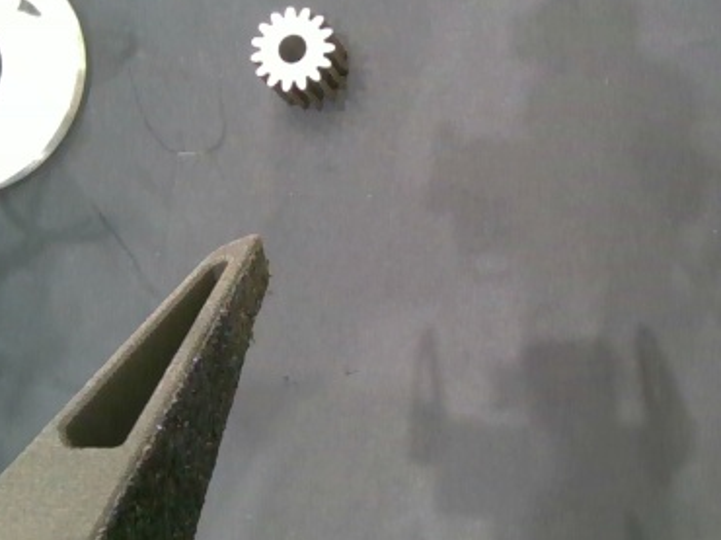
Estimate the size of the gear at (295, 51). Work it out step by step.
True span ≈ 4.4 cm
Endpoints: (270, 22), (332, 94)
Span in the image = √((332 − 270)² + (94 − 22)²) = 95 px
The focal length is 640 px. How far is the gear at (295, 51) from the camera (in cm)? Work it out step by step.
Distance from the camera = focal length × true span / span in the image = 640 × 4.4 / 95 = 29.6 cm
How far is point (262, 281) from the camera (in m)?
0.124
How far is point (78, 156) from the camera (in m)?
0.344
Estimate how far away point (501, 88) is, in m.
0.316
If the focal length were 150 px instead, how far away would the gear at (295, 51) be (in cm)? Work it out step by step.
Distance from the camera = focal length × true span / span in the image = 150 × 4.4 / 95 = 6.9 cm
